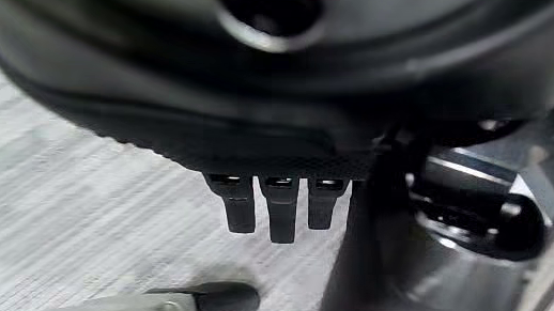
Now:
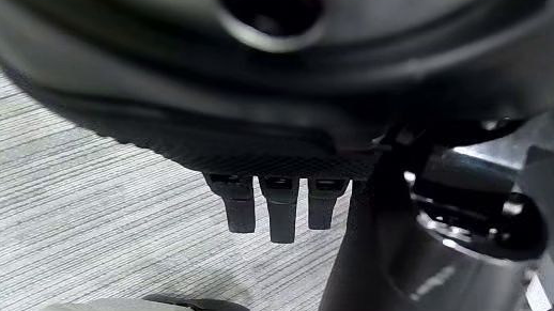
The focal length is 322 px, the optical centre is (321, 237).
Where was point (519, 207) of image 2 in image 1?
on the gripper
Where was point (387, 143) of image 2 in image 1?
on the gripper
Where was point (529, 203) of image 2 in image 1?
on the gripper
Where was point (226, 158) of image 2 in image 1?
on the gripper
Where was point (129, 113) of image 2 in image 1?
on the gripper
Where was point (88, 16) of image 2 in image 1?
on the gripper
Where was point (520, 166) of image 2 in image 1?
on the gripper
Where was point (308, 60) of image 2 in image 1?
on the gripper
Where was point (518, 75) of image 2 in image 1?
on the gripper
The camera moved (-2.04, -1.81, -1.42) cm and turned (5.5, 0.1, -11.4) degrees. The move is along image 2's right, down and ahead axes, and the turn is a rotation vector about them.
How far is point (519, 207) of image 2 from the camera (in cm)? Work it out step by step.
Same point in image 1: it moves with the camera, so can't triangulate
Depth ≈ 7.1 cm
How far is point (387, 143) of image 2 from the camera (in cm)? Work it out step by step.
Same point in image 1: it moves with the camera, so can't triangulate
Depth ≈ 6.8 cm
